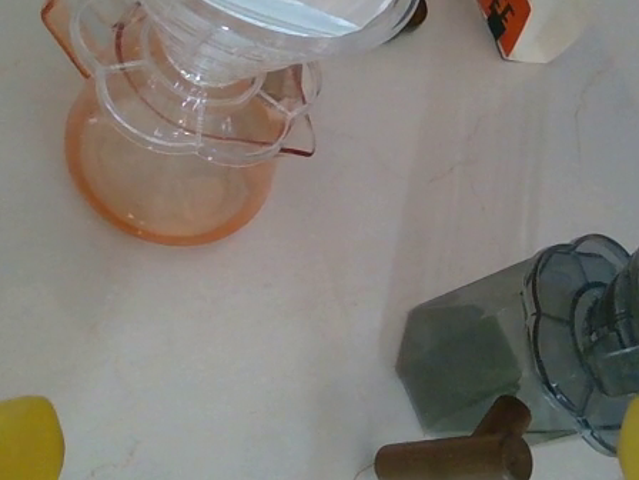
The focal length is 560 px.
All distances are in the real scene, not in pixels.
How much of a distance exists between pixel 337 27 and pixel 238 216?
171 millimetres

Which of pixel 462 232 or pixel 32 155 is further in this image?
pixel 462 232

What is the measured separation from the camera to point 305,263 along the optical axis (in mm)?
311

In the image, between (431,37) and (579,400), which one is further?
(431,37)

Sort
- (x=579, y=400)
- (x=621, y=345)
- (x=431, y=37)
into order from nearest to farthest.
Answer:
(x=621, y=345), (x=579, y=400), (x=431, y=37)

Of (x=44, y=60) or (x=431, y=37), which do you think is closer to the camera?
(x=44, y=60)

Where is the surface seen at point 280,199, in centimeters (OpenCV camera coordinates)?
(-2.2, -2.3, 31.9)

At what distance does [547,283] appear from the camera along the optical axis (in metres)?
0.24

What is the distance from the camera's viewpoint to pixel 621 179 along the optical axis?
0.47 m

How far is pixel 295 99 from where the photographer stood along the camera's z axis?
0.23m

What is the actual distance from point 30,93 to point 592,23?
517 millimetres

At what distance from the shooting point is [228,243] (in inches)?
11.63

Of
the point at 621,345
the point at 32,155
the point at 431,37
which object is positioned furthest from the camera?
the point at 431,37

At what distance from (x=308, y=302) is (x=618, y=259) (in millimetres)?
155

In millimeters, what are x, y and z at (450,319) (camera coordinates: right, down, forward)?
(67, 40, 287)

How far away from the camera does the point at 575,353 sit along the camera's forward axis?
227mm

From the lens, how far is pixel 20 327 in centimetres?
24.1

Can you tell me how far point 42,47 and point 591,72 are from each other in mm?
460

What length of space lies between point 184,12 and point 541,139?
1.211 ft

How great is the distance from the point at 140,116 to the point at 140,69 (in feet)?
0.06

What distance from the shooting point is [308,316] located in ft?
0.98

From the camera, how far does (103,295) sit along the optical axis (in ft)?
0.85

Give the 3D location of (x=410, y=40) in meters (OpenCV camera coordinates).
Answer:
(0.068, -0.151, 0.416)
